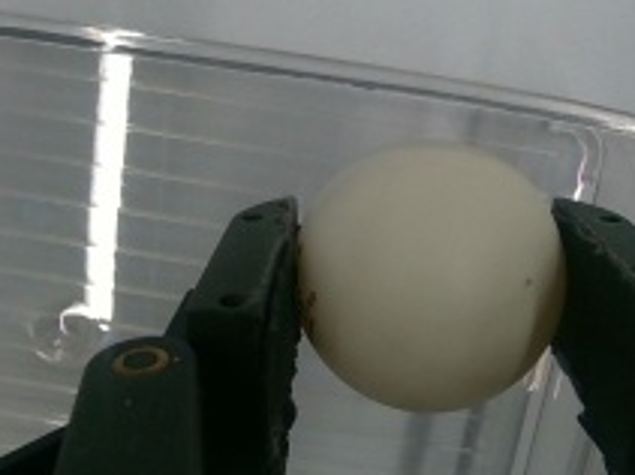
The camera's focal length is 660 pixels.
Q: What's the 3D distance point (470, 251) to the white ball @ (428, 275), in millimeters? Tell me briefly.
A: Estimated: 6 millimetres.
Q: Find the distance between point (34, 181) and point (296, 118). (Unit: millimeters) Tell me briefly.
A: Looks like 71 millimetres.
Q: Looking at this photo, is the white ball @ (428, 275) or point (34, 181) farther from where the picture was taken? Tell me briefly.
A: point (34, 181)
Q: distance point (251, 323) and point (362, 317)
(Unit: millimeters) Answer in a sentence.
A: It's about 16 millimetres.
Q: Tell me the distance from the viewpoint to point (296, 118). (Unit: millimeters) Answer in a sentence.
A: Its depth is about 165 millimetres.
